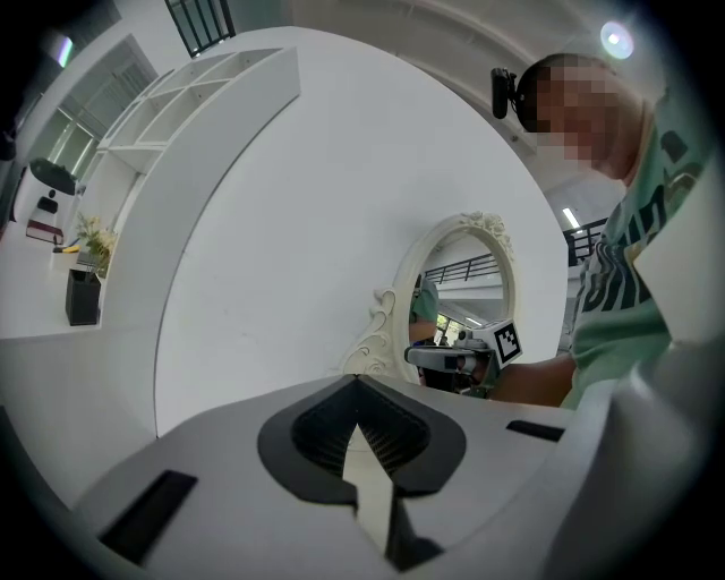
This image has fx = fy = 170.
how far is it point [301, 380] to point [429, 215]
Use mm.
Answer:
around 687 mm
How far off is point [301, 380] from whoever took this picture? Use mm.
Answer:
around 463 mm
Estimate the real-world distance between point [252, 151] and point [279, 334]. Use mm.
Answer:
around 681 mm
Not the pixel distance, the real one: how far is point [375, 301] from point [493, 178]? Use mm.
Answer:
around 861 mm
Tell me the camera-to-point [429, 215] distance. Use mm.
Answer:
around 555 mm
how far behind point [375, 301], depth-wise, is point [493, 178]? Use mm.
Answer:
around 128 mm
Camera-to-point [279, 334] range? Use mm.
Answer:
around 464 mm
